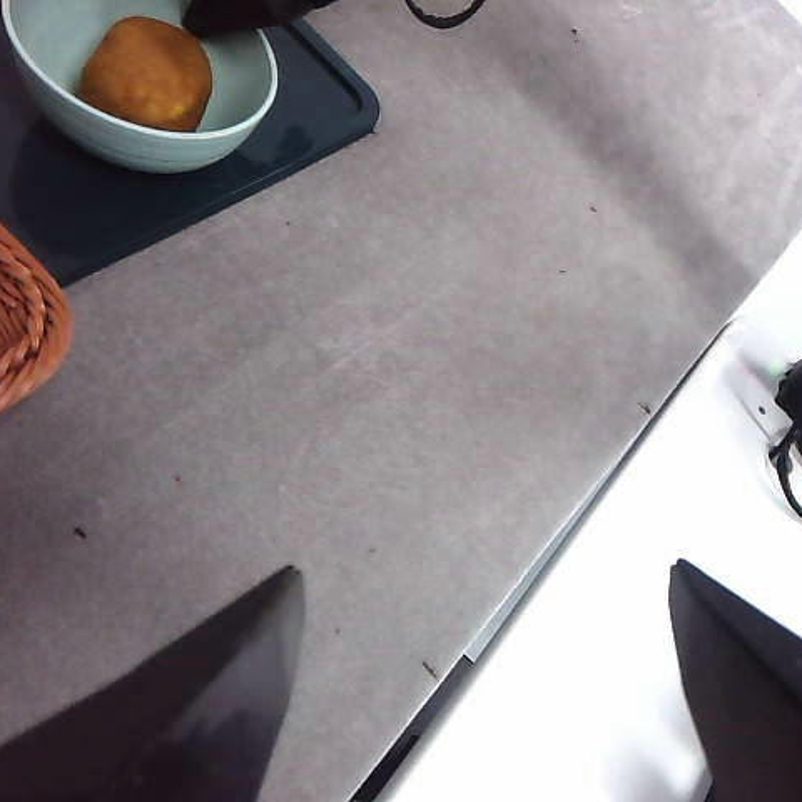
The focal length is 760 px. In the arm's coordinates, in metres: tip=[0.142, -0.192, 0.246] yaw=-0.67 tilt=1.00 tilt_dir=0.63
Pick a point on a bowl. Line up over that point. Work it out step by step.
Bowl: at (54, 34)
Spot straight below the gripper: (270, 777)
Gap right in the picture ≈ -0.163 m
Gap up in the picture ≈ 0.319 m
Picture right, in the arm's axes = (cos(yaw), sin(yaw)) = (cos(-0.67), sin(-0.67)) = (0.784, -0.621)
Picture up, in the arm's axes = (-sin(yaw), cos(yaw)) = (0.621, 0.784)
Move = gap right × picture right + gap up × picture up = -0.163 × (0.784, -0.621) + 0.319 × (0.621, 0.784) = (0.070, 0.351) m
Target = tip + move = (0.142, -0.192) + (0.070, 0.351) = (0.212, 0.159) m
Distance to move = √(0.070² + 0.351²) = 0.358 m
Lined up before moving (within 0.02 m)? 0.358 ≥ 0.02, so no
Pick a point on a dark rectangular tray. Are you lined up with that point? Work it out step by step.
Dark rectangular tray: at (84, 213)
Spot straight below the gripper: (270, 777)
Gap right in the picture ≈ -0.129 m
Gap up in the picture ≈ 0.238 m
Picture right, in the arm's axes = (cos(yaw), sin(yaw)) = (cos(-0.67), sin(-0.67)) = (0.784, -0.621)
Picture up, in the arm's axes = (-sin(yaw), cos(yaw)) = (0.621, 0.784)
Move = gap right × picture right + gap up × picture up = -0.129 × (0.784, -0.621) + 0.238 × (0.621, 0.784) = (0.047, 0.267) m
Target = tip + move = (0.142, -0.192) + (0.047, 0.267) = (0.189, 0.075) m
Distance to move = √(0.047² + 0.267²) = 0.271 m
Lined up (within 0.02 m)? 0.271 ≥ 0.02, so no
